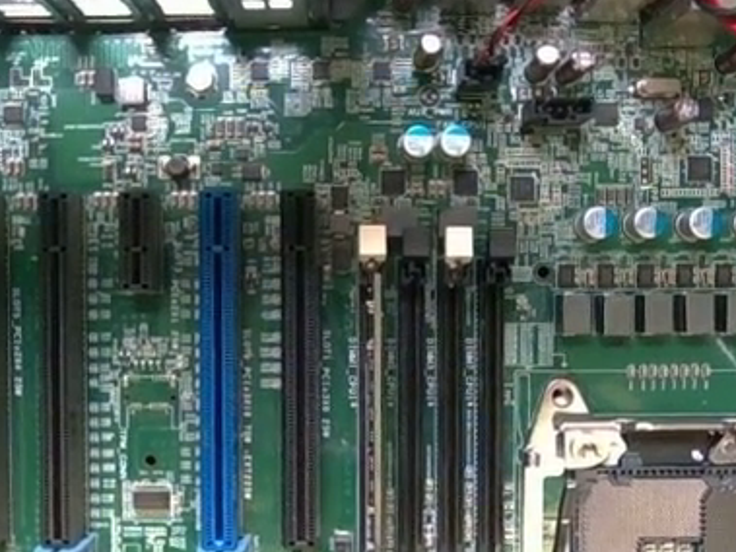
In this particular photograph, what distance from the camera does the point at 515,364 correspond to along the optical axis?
7.89 inches

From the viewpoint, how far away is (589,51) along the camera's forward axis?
20.2cm

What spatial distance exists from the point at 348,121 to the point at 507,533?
0.377 feet

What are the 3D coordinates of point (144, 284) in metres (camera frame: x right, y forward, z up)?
(-0.056, 0.191, -0.002)

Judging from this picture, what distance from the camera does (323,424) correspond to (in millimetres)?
198

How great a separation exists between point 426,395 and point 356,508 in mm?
35

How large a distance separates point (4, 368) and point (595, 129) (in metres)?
0.166

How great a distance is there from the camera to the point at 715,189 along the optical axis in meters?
0.203

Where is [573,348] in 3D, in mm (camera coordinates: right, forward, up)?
(53, 201, -19)

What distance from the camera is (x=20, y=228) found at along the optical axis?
19.6cm

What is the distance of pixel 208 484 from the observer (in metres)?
0.189

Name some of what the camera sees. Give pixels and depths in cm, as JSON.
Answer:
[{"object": "CPU socket", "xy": [672, 551], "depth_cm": 20.0}]

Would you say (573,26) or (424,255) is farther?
(573,26)

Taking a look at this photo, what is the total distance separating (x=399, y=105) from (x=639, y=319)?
8.3 centimetres

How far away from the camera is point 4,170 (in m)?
0.196

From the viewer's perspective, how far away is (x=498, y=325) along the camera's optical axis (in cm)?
19.7
